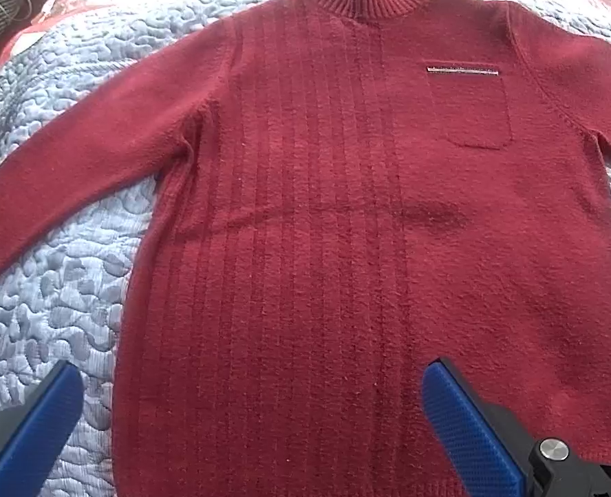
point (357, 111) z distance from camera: 41 cm
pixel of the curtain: not in the image
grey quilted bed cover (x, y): (32, 294)
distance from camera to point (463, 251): 35 cm
